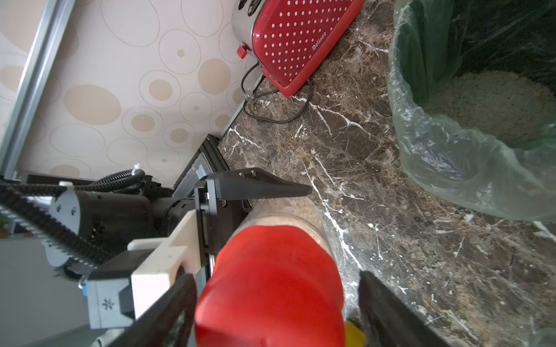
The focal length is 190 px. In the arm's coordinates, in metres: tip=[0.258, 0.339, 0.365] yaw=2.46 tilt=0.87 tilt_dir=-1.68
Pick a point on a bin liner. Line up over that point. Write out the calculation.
Bin liner: pixel (452, 38)
Where the gripper would land: (278, 283)
Gap right in the picture ≈ 0.132 m
Gap up in the picture ≈ 0.239 m
Picture right, in the arm's axes = (cos(yaw), sin(yaw)) = (cos(2.46), sin(2.46)) = (-0.777, 0.630)
Picture up, in the arm's axes = (-sin(yaw), cos(yaw)) = (-0.630, -0.777)
Move = gap right · picture right + gap up · picture up = 0.132 · (-0.777, 0.630) + 0.239 · (-0.630, -0.777) = (-0.253, -0.103) m
Goal = tip + move = (0.258, 0.339) + (-0.253, -0.103) = (0.005, 0.236) m
Length of the move = √((-0.253)² + (-0.103)²) = 0.273 m
Lined up already (within 0.02 m)? 0.273 ≥ 0.02, so no
